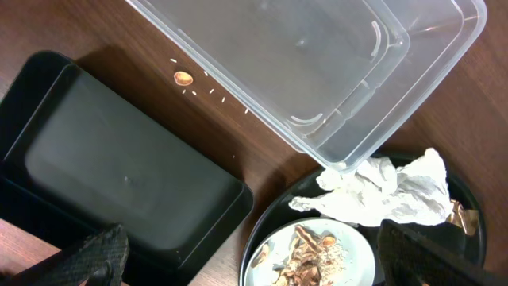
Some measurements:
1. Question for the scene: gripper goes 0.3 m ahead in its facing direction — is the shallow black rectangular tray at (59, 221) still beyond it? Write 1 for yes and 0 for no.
0
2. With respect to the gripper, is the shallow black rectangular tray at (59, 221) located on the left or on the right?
left
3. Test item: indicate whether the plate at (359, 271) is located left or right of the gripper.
right
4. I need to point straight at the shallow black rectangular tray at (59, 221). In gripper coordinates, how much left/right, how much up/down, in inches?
left 9.5 / down 5.9
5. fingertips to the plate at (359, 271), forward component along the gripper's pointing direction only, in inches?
7.0
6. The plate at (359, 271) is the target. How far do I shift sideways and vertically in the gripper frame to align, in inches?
right 5.9 / down 10.0
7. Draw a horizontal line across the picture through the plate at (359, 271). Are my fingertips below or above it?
above
